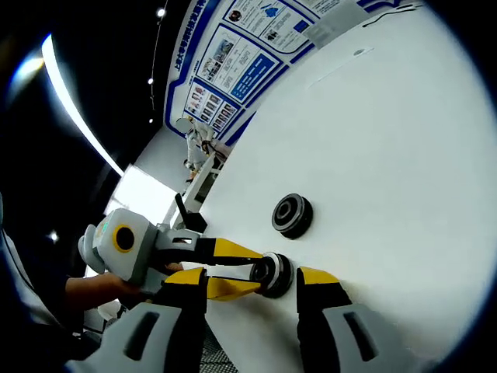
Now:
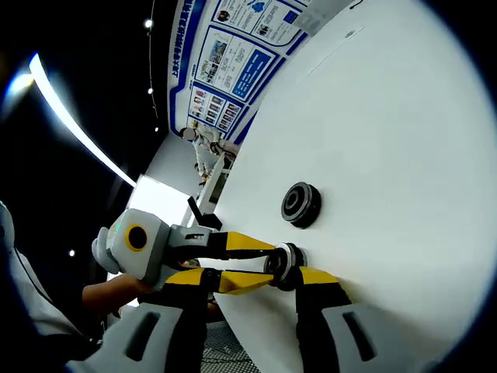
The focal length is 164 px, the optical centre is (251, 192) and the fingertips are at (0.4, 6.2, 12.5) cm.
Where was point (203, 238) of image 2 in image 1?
[190, 243]
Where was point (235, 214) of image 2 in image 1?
[223, 218]
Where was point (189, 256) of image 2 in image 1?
[176, 259]
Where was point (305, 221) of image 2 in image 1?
[295, 232]
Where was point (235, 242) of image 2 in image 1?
[223, 249]
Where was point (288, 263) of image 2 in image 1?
[276, 272]
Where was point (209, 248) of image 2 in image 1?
[196, 253]
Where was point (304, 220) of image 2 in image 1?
[295, 231]
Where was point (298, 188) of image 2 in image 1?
[291, 199]
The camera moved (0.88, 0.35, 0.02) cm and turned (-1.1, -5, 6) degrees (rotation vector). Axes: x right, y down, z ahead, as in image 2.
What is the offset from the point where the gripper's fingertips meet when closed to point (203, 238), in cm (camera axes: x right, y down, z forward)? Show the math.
In image 1: (190, 243)
Lens distortion: too large to triangulate
Depth ~ 16.3 cm
Right of the camera ~ -5.1 cm
Down from the camera ~ 4.9 cm
From the fingertips = (right, down, depth) - fingertips = (-5.1, 4.9, 16.3) - (0.4, 6.2, 12.5) = (-5.5, -1.3, 3.8) cm
Is that point where the fingertips would close? no
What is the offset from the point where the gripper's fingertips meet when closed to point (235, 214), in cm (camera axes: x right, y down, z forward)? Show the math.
In image 1: (223, 218)
Lens distortion: small
With the camera's turn undone = (223, 218) rotated by (1.1, 5, -6) degrees = (240, 217)
Disparity in x = 240 - 235 = 5 px, too small to triangulate
Depth ~ 38.1 cm
Right of the camera ~ -3.8 cm
Down from the camera ~ 5.3 cm
From the fingertips = (right, down, depth) - fingertips = (-3.8, 5.3, 38.1) - (0.4, 6.2, 12.5) = (-4.2, -0.9, 25.6) cm
Is that point where the fingertips would close? no
